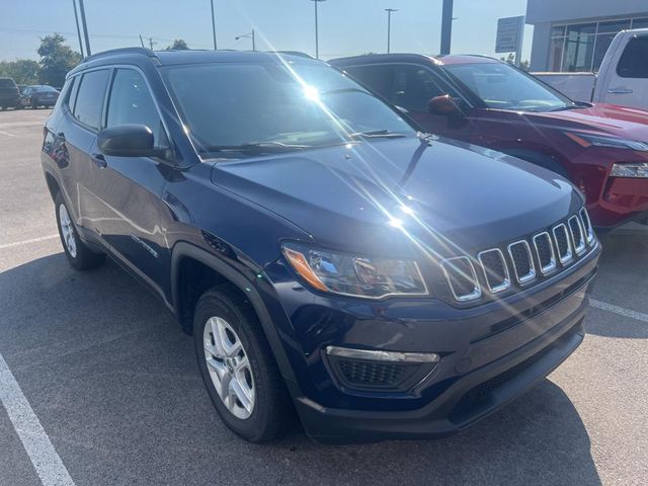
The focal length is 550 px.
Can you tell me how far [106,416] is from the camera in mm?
2822

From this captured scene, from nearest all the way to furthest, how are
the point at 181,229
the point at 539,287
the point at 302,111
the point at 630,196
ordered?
the point at 539,287, the point at 181,229, the point at 302,111, the point at 630,196

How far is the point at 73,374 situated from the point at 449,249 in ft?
7.83

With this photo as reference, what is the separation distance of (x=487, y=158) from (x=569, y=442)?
4.90 feet

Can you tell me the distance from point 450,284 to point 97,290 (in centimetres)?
337

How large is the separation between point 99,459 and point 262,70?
242 centimetres

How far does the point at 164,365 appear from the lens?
3.31 meters

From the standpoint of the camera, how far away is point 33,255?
5352mm

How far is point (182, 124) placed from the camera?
289 centimetres

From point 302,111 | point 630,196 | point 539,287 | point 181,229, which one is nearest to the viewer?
point 539,287

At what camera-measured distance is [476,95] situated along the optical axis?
5254 millimetres

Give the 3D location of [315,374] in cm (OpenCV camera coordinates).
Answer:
(-3, 49, 206)

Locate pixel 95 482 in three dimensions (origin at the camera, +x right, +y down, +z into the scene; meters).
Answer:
(-0.99, 1.04, 2.39)

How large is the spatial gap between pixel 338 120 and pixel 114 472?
2.28 metres

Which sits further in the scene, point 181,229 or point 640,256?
point 640,256

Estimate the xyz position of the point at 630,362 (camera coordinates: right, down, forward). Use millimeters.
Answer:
(1767, 692, 3170)

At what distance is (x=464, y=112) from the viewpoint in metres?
5.19

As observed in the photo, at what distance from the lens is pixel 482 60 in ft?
20.0

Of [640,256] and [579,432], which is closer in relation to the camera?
[579,432]

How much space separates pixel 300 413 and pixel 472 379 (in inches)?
26.7

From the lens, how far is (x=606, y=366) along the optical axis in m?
3.15

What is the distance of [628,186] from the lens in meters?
4.21

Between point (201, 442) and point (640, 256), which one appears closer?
point (201, 442)
